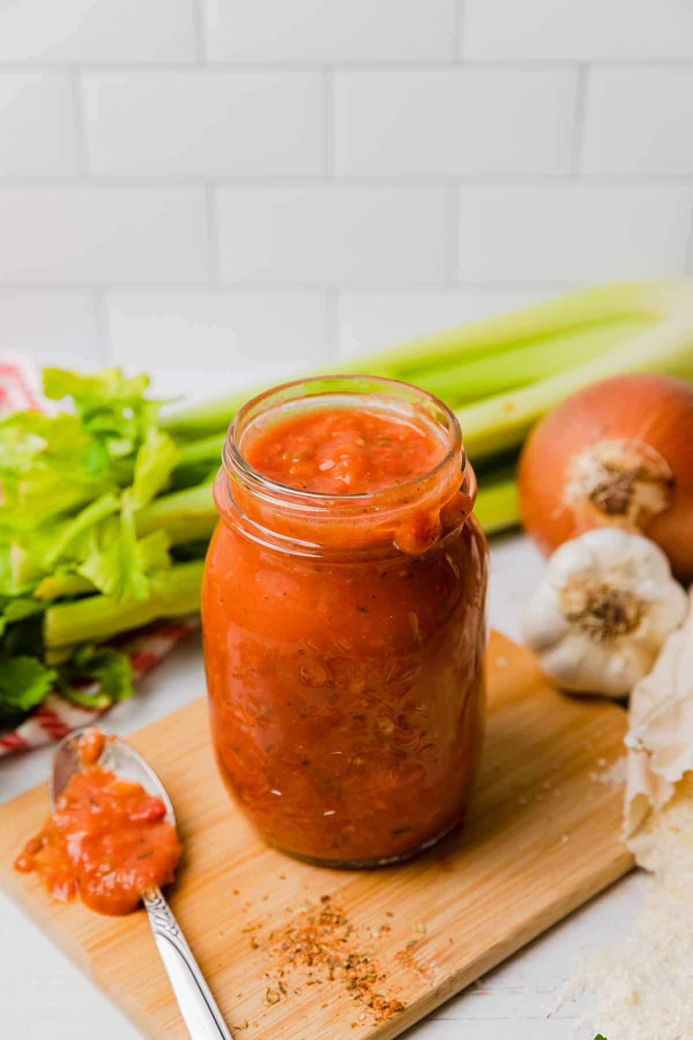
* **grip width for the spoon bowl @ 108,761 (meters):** 0.037
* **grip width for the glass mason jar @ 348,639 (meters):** 0.079
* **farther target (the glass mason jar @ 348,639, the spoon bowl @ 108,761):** spoon bowl
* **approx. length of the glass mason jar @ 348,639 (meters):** 0.138
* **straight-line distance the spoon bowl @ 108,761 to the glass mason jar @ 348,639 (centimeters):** 11.6
